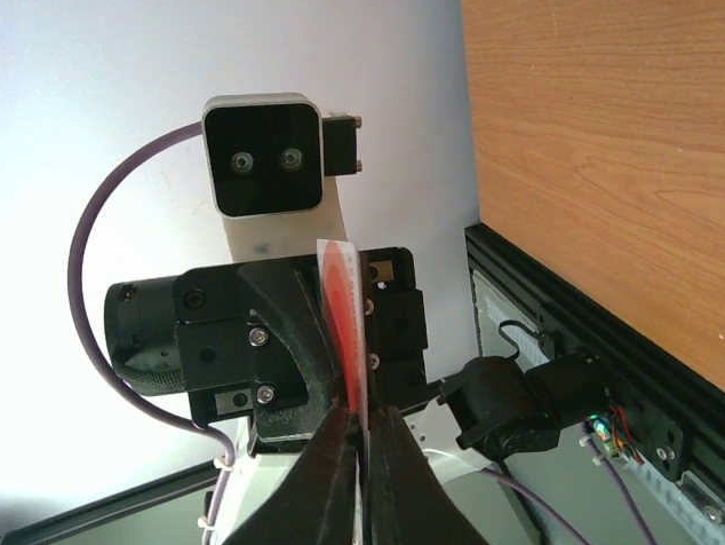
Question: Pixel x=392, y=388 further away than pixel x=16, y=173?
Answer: No.

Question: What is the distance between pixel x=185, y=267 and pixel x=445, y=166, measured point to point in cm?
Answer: 39.4 centimeters.

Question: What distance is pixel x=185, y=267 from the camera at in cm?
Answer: 62.5 centimeters.

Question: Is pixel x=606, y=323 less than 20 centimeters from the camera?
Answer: No.

